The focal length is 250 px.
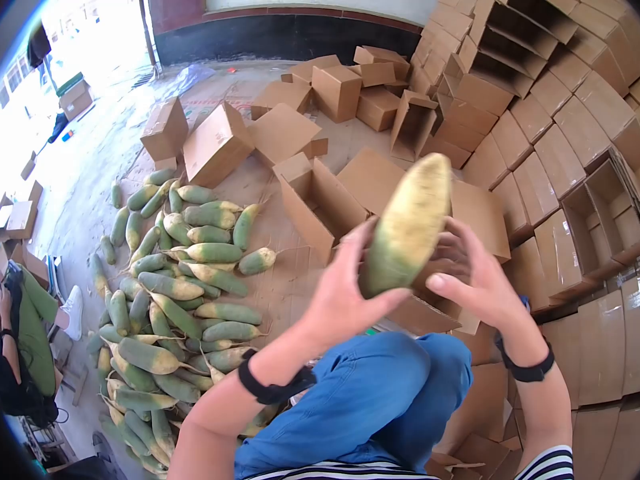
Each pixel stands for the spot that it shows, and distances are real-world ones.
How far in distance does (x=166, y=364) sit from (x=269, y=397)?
474 mm

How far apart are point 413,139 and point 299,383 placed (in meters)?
1.243

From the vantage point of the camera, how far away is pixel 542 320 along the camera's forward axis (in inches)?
23.70

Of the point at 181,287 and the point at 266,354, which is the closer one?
the point at 266,354

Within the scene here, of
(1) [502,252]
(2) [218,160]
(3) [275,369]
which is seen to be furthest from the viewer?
(2) [218,160]

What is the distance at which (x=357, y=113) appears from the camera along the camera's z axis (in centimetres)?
118.6

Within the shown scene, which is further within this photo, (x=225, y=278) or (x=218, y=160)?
(x=218, y=160)

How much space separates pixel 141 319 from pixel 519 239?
1.315 m

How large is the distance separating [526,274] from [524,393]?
670 mm

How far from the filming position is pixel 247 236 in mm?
824

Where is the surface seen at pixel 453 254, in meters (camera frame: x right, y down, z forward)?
(0.164, 0.018, 0.273)

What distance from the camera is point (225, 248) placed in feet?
2.442

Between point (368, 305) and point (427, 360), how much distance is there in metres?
0.153

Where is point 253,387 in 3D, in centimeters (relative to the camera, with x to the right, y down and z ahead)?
(-7.7, 16.2, 23.0)

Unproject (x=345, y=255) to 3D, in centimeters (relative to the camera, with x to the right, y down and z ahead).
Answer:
(2.5, 1.5, 24.5)

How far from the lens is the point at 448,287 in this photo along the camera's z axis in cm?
20.6

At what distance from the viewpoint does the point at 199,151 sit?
82.1 cm

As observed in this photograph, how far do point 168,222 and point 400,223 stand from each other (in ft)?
2.702

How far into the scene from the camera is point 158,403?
1.479 ft

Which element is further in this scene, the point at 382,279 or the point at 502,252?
the point at 502,252

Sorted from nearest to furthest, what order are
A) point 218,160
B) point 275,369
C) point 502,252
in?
point 275,369 < point 502,252 < point 218,160

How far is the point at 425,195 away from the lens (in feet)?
0.672

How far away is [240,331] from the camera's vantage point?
2.141 ft
